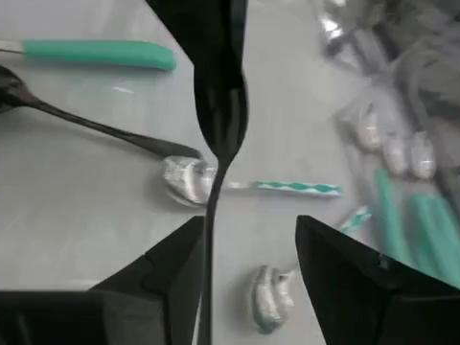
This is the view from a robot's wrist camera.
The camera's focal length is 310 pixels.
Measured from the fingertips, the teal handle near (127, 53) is 0.180 metres away.
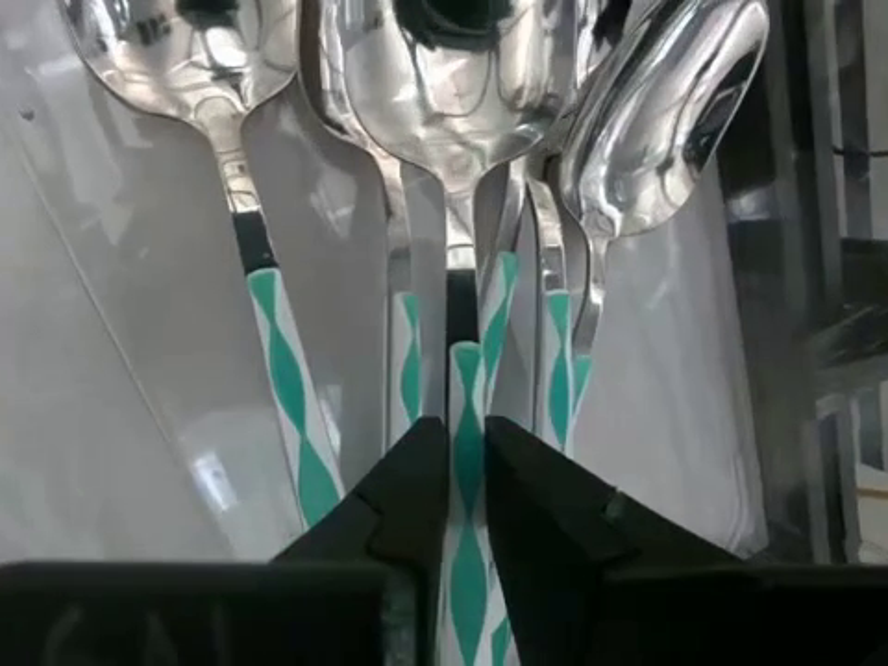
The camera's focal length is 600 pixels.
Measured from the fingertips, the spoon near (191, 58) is 0.082 metres away.
